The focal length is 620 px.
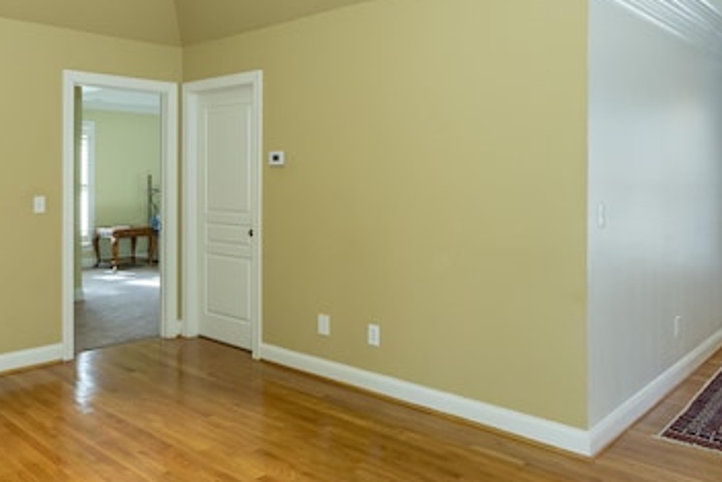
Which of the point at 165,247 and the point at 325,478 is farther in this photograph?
the point at 165,247

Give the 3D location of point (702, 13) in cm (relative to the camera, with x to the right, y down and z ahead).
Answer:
(227, -155, 431)

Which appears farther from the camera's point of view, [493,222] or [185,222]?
[185,222]

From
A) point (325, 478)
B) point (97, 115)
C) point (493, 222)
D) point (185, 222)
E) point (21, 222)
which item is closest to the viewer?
point (325, 478)

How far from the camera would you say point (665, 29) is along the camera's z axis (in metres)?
3.99

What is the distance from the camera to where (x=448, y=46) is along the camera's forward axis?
347 cm

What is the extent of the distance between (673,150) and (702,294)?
50.8 inches

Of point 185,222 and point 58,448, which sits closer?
point 58,448

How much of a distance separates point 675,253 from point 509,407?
1.75 metres

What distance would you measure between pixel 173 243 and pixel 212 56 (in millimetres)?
1579

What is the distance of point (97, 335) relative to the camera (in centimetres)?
518

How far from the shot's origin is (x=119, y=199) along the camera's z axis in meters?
9.64

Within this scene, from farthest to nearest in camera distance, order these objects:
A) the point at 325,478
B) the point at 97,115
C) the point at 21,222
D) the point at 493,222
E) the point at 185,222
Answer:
the point at 97,115 → the point at 185,222 → the point at 21,222 → the point at 493,222 → the point at 325,478

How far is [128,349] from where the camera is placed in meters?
4.79

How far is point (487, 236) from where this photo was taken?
3.43 meters

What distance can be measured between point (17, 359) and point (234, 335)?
1592 mm

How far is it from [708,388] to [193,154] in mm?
4048

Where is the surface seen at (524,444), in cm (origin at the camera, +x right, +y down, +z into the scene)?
(81, 102, 333)

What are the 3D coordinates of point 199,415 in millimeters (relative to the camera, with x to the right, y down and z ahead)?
(-939, 994, 3557)

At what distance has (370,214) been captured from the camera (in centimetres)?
394

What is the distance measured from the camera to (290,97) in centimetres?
432

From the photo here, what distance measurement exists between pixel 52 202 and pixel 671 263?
14.0ft

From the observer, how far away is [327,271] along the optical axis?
13.8 feet
